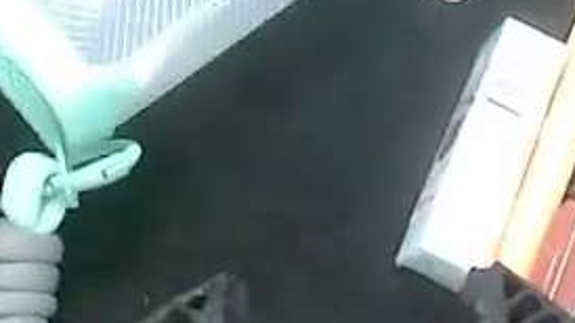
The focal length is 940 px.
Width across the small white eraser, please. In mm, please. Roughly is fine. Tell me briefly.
Just about 18 millimetres.
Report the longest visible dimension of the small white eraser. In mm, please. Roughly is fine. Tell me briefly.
About 59 millimetres.
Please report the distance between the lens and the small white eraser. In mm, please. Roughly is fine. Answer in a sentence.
Its depth is about 194 millimetres.
